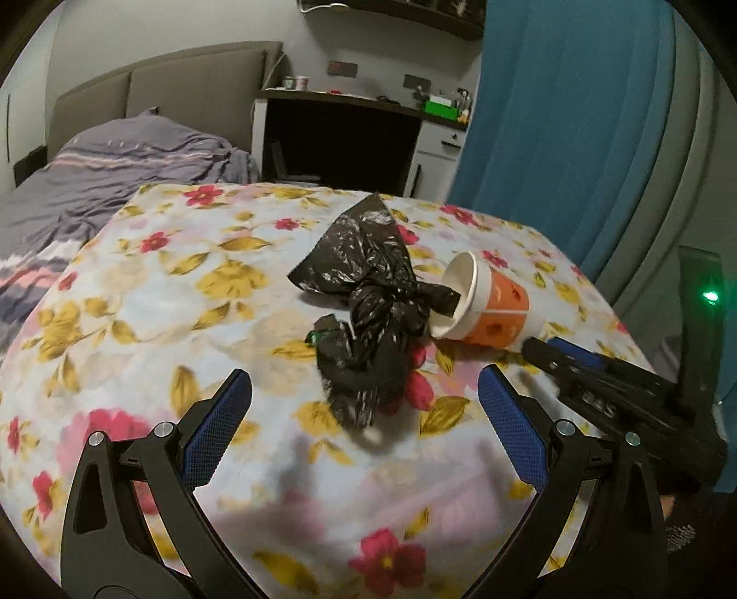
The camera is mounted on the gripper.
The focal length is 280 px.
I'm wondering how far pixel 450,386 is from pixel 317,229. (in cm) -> ~23.2 cm.
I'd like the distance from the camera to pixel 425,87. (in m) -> ~1.365 m.
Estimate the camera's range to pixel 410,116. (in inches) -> ~41.4 in.
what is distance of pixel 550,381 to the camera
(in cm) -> ~20.5 cm.
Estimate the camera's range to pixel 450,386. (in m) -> ~0.189 m.
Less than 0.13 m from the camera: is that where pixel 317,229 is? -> No.
